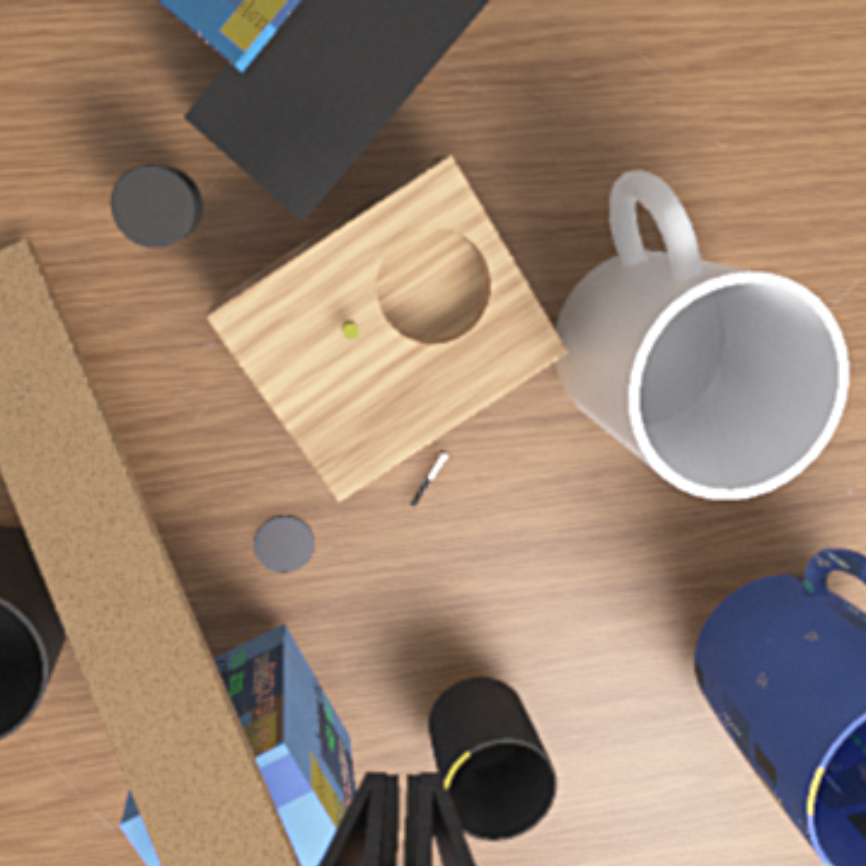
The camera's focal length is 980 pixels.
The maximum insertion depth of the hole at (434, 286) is 0.5 inches.
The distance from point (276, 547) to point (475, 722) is 4.4 inches.
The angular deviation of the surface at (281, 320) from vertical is 90 degrees.
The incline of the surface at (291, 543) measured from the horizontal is 0 degrees.
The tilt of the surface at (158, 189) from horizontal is 0 degrees.
